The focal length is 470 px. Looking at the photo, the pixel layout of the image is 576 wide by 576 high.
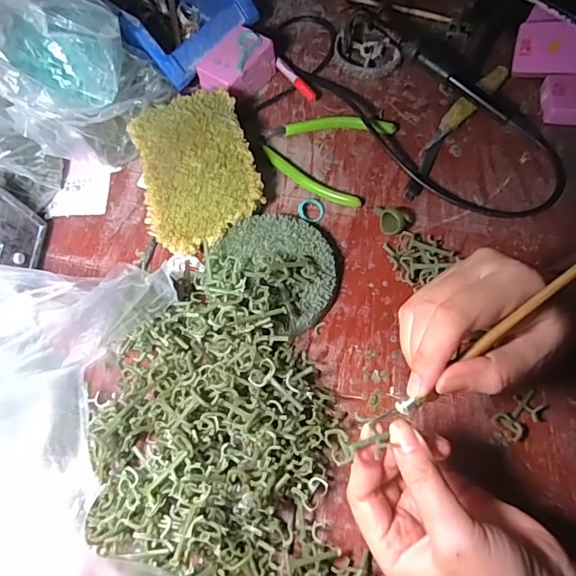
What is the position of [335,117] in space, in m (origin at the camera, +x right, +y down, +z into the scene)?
(0.045, -0.161, 0.441)

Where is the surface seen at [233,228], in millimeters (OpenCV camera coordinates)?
(-45, -50, 388)

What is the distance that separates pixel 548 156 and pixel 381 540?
1.151 feet

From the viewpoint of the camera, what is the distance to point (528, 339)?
25.5cm

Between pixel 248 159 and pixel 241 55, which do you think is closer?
pixel 248 159

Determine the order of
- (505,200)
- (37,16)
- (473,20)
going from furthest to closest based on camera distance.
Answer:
(473,20)
(505,200)
(37,16)

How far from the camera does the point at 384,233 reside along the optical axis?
397 millimetres

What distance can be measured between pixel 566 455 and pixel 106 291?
334mm

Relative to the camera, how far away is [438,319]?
0.805 ft

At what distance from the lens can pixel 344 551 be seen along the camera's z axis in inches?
12.16

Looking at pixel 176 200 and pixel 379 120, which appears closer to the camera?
pixel 176 200

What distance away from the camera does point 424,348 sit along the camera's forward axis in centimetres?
24.8

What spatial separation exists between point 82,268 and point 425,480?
12.65 inches

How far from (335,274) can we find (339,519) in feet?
0.582

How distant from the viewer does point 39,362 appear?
288 mm

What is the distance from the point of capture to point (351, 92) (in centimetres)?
46.5

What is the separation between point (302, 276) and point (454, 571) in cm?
21.1

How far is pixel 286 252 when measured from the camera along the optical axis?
1.230 ft

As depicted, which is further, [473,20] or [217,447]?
[473,20]

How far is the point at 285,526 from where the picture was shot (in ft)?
1.034

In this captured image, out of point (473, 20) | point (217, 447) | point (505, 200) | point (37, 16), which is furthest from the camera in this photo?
point (473, 20)

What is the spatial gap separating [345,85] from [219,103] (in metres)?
0.141

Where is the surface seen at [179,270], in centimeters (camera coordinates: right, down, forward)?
(-9.2, -1.5, 39.6)
